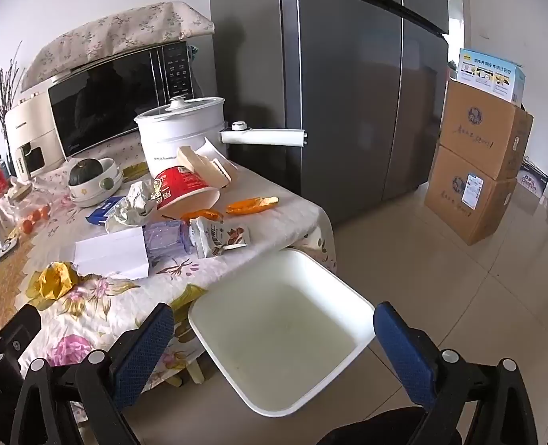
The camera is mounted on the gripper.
Of the two, the spot at x=197, y=412 and the spot at x=146, y=65, the one nearest the camera is the spot at x=197, y=412.
The straight-line distance between the spot at x=98, y=139 and the spot at x=342, y=154 is 0.741 meters.
Out of the spot at x=293, y=285 and the spot at x=342, y=154, closest to the camera is the spot at x=293, y=285.
The front-to-back separation from the spot at x=98, y=139 back to the spot at x=435, y=250 is 0.189 meters.
The direct distance between the spot at x=197, y=412 and the spot at x=435, y=250 works out to 0.909 meters.
From the lens, the spot at x=334, y=133 is about 0.617 meters away.
